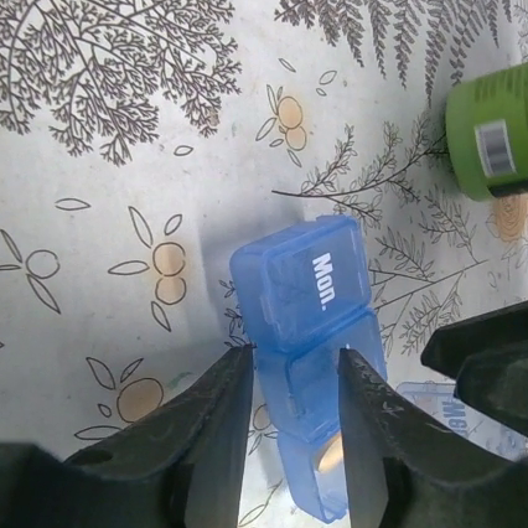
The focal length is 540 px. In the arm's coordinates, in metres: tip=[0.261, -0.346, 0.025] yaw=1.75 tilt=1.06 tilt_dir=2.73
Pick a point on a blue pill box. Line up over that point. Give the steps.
Blue pill box: at (299, 269)
Going straight down, the gripper lands at: (292, 360)
Error right in the picture ≈ -0.004 m
Error up in the picture ≈ 0.026 m
Picture right, in the arm's axes = (cos(yaw), sin(yaw)) = (cos(1.75), sin(1.75)) = (-0.178, 0.984)
Picture up, in the arm's axes = (-sin(yaw), cos(yaw)) = (-0.984, -0.178)
Move = error right × picture right + error up × picture up = -0.004 × (-0.178, 0.984) + 0.026 × (-0.984, -0.178) = (-0.025, -0.009) m
Target = tip + move = (0.261, -0.346) + (-0.025, -0.009) = (0.236, -0.355) m
Length of the move = √((-0.025)² + (-0.009)²) = 0.027 m
Lined up before moving (within 0.02 m)? 0.027 ≥ 0.02, so no
